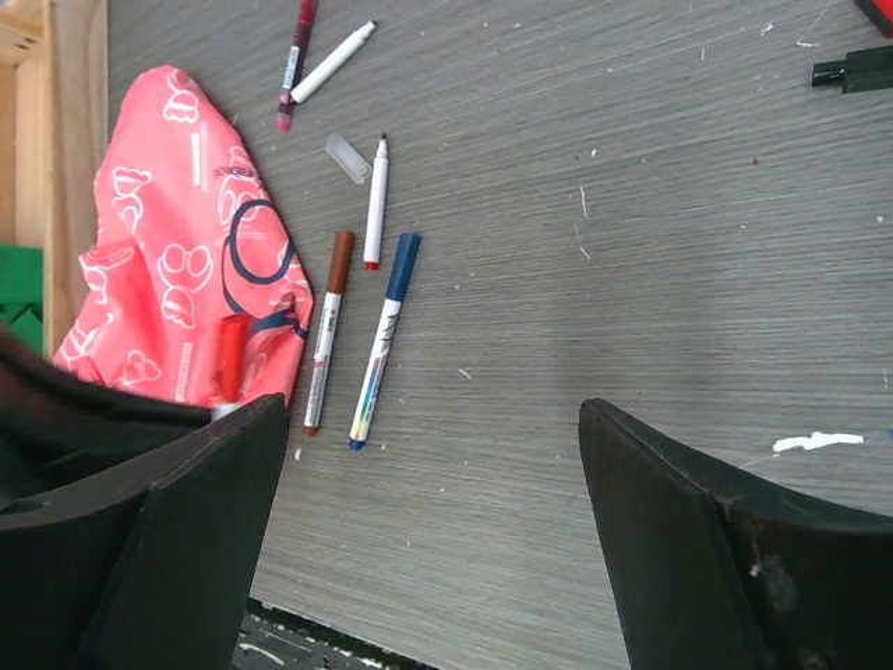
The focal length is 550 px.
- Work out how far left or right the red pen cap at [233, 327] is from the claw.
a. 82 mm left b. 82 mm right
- a.
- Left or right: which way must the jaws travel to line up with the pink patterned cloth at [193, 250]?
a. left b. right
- a.
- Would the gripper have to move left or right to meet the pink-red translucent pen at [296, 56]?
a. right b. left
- b.
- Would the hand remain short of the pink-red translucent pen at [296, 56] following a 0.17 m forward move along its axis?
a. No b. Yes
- b.
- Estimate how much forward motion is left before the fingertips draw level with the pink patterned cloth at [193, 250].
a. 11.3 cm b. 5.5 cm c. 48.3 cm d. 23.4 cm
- d.
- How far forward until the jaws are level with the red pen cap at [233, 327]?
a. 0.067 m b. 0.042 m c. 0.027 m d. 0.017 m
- a.
